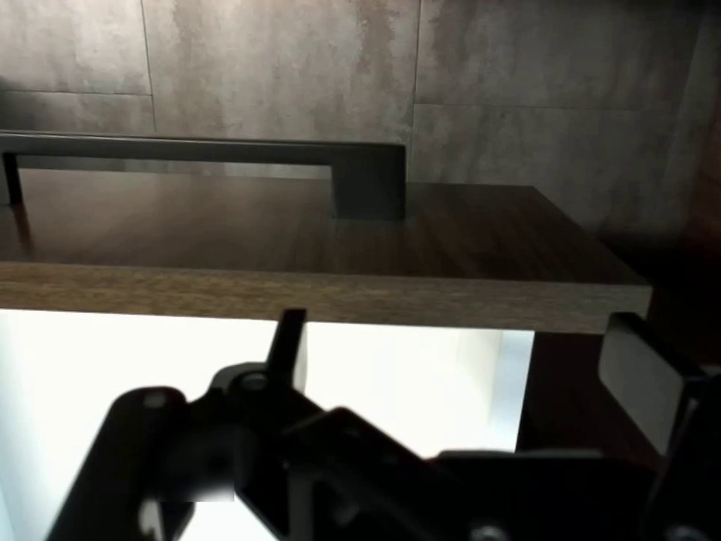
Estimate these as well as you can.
The z-distance from the camera to the bar handle seen at (167, 147) is 24.6 centimetres.
The side wall seen at (511, 386) has a depth from the camera of 24.7 centimetres.
Pixel (221, 340) has a depth from the camera of 32.7 centimetres.
In the real scene, the bar handle seen at (167, 147) and pixel (716, 32) are separated by 98.7 centimetres, point to point.
The range from the camera to pixel (174, 253) is 20.5 centimetres.
The distance from the side wall seen at (511, 386) to pixel (221, 340) is 17.0 centimetres.
Measured from the camera, the farther of pixel (513, 92) and pixel (37, 491) is pixel (513, 92).
From where the picture was taken, pixel (716, 32) is about 90.2 centimetres away.
